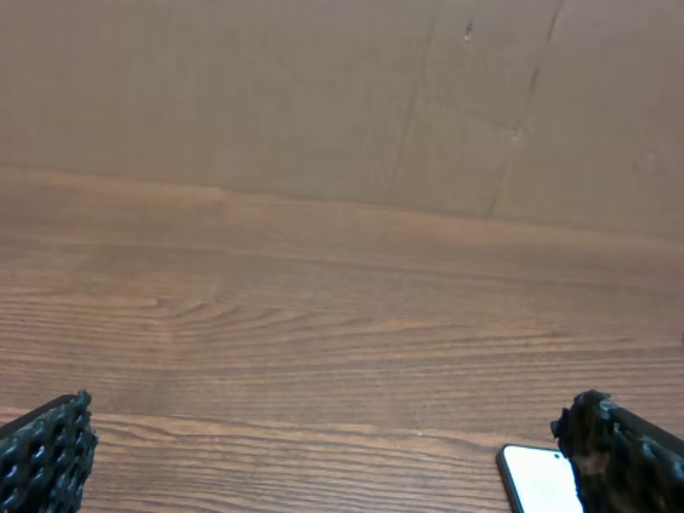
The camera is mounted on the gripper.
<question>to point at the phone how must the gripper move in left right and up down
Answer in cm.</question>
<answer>right: 14.1cm, down: 17.6cm</answer>
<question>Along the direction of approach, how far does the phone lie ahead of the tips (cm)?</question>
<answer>13.1cm</answer>
